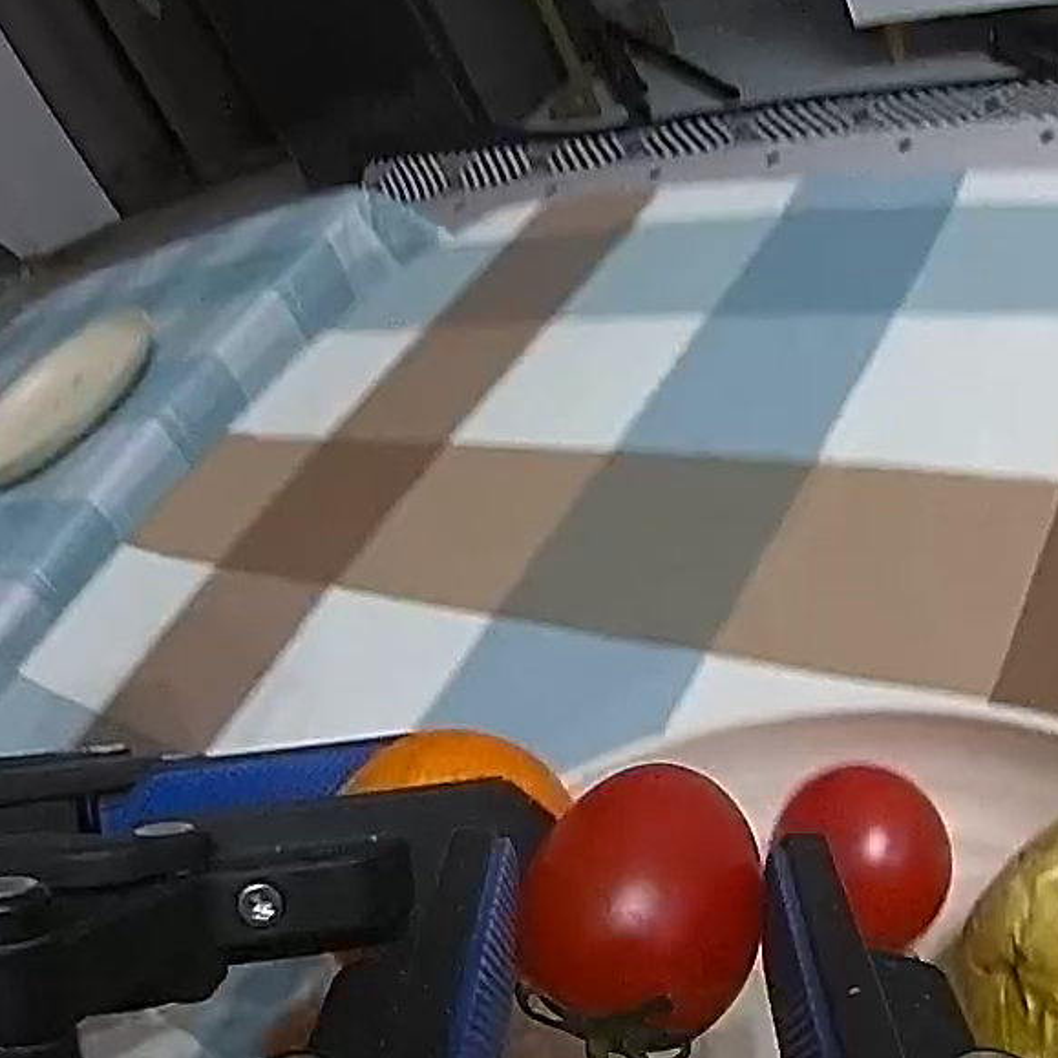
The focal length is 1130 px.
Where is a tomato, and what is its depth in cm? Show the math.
Position in the image: (881, 830)
Edges: (817, 776), (937, 916)
Size in pixels = √((937 − 817)² + (916 − 776)²) = 184 px
Actual size ≈ 3.0 cm
Distance from the camera = focal length × actual size ÷ size in pixels = 1130 × 3.0 ÷ 184 = 18.4 cm
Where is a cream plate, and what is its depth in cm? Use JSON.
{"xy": [81, 377], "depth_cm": 81.2}
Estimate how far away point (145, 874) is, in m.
0.112
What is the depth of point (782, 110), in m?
1.610
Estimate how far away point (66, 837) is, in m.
0.112
